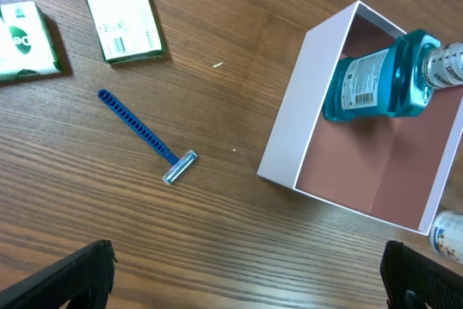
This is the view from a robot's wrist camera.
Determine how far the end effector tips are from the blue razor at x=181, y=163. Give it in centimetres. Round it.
Around 22 cm
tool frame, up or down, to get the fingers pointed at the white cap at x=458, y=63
Up
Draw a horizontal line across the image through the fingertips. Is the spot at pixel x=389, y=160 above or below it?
Above
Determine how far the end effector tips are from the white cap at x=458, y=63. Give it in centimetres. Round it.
Around 22 cm
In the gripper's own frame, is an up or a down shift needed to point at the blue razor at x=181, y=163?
Down
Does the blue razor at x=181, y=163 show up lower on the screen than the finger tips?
No
